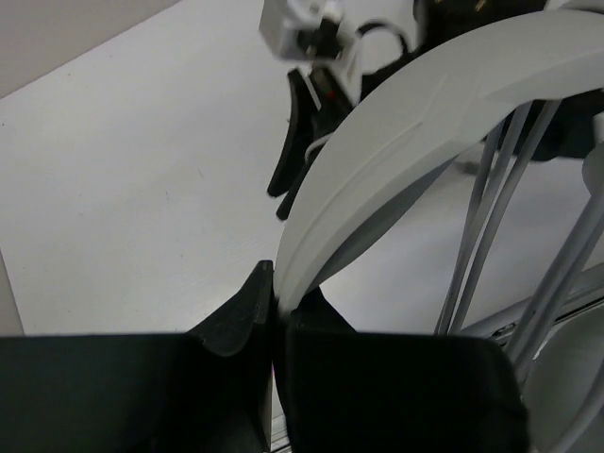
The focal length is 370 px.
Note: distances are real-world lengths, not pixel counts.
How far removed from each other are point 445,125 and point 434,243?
47.9 cm

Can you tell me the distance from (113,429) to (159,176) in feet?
2.03

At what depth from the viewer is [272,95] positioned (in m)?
0.60

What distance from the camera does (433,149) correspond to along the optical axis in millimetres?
75

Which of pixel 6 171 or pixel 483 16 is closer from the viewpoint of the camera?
pixel 483 16

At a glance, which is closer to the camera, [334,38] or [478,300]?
[334,38]

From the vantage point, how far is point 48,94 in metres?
0.66

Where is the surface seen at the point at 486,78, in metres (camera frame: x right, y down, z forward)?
(0.038, -0.031, 0.075)

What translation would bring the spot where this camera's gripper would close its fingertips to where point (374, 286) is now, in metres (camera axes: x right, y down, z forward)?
(0.109, 0.064, 0.378)

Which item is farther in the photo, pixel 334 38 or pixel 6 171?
pixel 6 171

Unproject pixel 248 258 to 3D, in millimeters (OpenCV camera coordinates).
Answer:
(-80, 42, 559)

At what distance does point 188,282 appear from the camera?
56.5 centimetres

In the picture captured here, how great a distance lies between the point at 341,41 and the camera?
8.72 inches

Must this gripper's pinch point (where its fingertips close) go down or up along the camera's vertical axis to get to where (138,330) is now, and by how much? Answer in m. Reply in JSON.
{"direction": "down", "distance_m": 0.137}

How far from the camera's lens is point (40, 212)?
2.032 feet

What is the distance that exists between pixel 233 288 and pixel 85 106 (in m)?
0.42

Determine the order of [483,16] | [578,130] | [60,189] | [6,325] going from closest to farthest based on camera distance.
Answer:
[483,16] → [578,130] → [6,325] → [60,189]

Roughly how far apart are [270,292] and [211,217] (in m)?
0.48

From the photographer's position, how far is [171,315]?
56.1 cm

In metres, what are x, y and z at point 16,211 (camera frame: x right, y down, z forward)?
(-0.488, -0.031, 0.626)

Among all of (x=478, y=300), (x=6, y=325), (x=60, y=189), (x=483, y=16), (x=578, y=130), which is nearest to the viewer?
(x=483, y=16)

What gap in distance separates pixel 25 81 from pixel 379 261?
698 mm

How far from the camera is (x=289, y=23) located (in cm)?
20.7

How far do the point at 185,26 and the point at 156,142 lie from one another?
0.708 ft

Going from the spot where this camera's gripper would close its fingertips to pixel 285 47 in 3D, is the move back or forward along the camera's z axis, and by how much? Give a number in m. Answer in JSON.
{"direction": "forward", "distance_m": 0.067}

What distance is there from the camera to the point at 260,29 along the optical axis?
0.24m

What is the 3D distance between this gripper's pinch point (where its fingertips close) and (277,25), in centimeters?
15.1
